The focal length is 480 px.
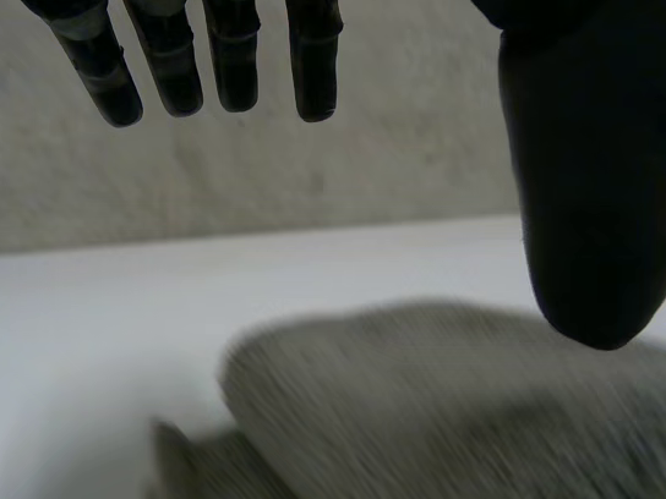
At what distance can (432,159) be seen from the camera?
791mm

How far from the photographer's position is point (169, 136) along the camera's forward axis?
1.978 feet

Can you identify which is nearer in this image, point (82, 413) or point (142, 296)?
point (82, 413)

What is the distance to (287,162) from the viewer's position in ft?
2.233

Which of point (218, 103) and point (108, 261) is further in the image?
point (218, 103)

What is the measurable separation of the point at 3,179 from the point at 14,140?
46mm

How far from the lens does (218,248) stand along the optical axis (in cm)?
59.3

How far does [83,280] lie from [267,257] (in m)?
0.192

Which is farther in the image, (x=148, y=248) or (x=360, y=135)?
(x=360, y=135)

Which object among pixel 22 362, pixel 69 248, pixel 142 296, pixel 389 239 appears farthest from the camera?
pixel 389 239

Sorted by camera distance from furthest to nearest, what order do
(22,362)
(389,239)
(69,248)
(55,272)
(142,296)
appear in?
(389,239)
(69,248)
(55,272)
(142,296)
(22,362)

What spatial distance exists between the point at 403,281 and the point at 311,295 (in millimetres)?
98

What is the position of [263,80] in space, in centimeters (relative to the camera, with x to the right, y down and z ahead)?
(-9.3, -22.7, 63.9)

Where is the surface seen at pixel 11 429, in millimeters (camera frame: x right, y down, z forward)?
(-155, 87, 228)

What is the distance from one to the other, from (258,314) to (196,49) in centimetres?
38.5

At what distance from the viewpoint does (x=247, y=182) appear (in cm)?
66.2

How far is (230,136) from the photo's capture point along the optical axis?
2.090ft

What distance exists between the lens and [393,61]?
0.718 metres

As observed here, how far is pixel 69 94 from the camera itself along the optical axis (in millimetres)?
544

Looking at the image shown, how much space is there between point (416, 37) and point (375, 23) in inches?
2.92

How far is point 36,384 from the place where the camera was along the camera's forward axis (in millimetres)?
268

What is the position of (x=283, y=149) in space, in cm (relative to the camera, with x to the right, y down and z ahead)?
(-7.0, -14.0, 67.5)

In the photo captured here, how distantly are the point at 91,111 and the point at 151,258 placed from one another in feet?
0.625
